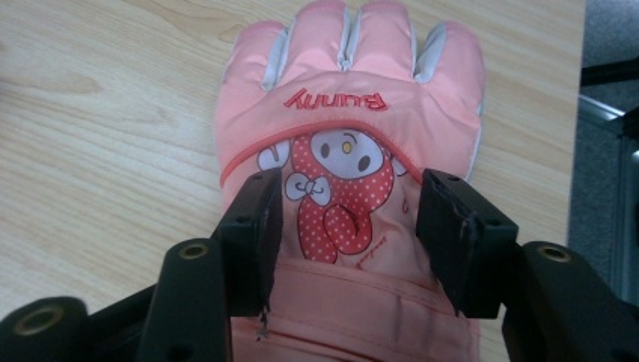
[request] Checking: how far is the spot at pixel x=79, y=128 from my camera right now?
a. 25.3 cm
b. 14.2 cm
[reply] b
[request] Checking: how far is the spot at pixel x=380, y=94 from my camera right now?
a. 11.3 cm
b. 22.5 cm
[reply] a
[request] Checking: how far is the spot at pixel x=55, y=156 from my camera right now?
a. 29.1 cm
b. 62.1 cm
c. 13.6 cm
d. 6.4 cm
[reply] c
